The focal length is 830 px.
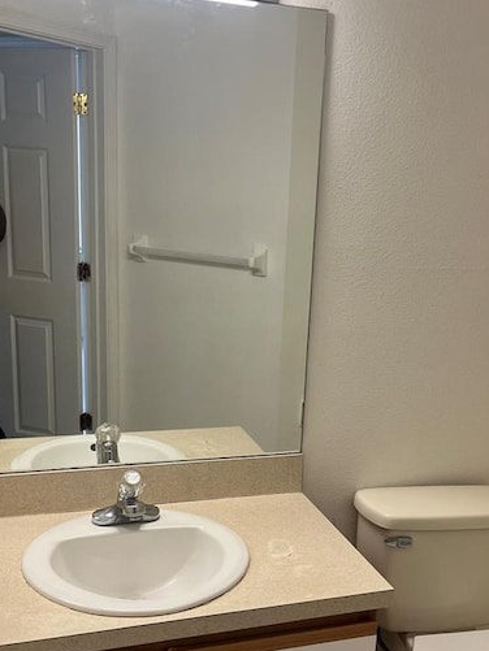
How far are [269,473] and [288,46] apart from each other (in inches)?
37.1

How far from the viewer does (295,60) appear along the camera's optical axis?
5.95ft

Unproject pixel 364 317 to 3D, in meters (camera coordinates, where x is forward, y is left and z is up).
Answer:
(1.95, -0.28, 0.02)

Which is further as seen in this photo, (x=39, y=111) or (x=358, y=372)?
(x=358, y=372)

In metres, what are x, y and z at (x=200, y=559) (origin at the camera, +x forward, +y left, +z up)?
(1.68, 0.09, -0.48)

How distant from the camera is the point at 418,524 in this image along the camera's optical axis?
187 centimetres

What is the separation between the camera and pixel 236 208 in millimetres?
1851

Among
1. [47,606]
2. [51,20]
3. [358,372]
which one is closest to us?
[47,606]

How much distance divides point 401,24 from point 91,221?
31.1 inches

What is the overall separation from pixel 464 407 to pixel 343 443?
334 mm

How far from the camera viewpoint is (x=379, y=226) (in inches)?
75.5

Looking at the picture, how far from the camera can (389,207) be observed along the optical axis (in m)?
1.92

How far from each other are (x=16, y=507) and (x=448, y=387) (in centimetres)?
105

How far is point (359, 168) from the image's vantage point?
188cm

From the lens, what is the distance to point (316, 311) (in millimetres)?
1925

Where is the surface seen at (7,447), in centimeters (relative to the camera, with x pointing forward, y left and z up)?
(176, 49, -26)

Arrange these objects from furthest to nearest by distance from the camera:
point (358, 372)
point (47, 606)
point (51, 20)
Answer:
point (358, 372) → point (51, 20) → point (47, 606)

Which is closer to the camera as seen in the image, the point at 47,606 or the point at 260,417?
the point at 47,606

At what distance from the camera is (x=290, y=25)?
1.79 m

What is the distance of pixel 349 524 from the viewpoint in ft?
6.72

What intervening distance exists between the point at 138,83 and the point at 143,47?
69mm

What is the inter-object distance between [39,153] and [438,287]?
3.10 feet
